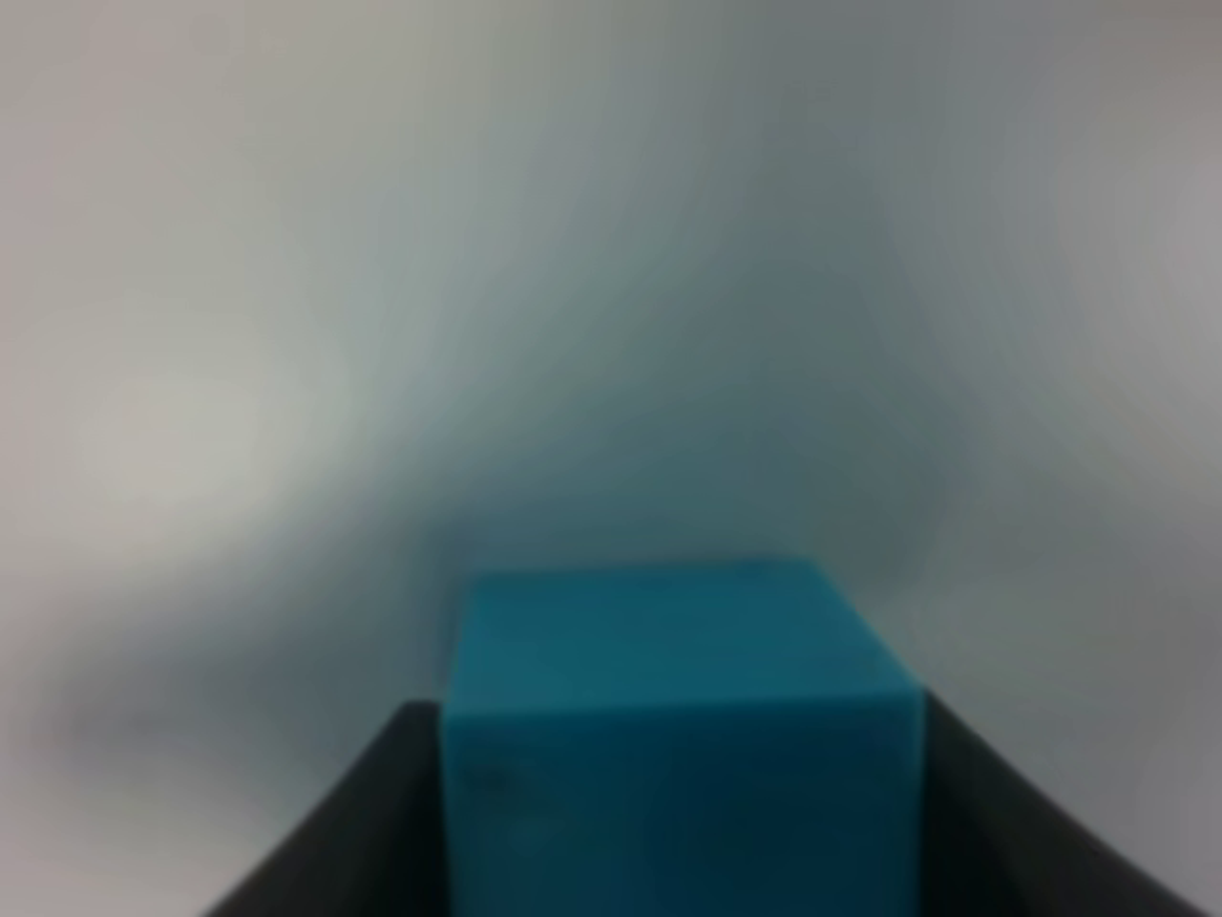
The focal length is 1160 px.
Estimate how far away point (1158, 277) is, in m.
0.137
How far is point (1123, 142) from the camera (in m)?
0.134
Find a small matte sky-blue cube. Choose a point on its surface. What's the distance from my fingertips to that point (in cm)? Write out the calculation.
Where the fingertips would meet: pixel (639, 749), depth ≈ 12.0 cm
Small matte sky-blue cube: pixel (676, 740), depth ≈ 10.5 cm
Ahead = object depth − fingertip depth = 10.5 − 12.0 = -1.5 cm
Right of the fingertips ≈ 0.3 cm
Down from the fingertips ≈ -0.5 cm
Distance = √(ahead² + right² + down²) = √((-1.5)² + 0.3² + (-0.5)²) = 1.6 cm
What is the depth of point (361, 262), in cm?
12.5
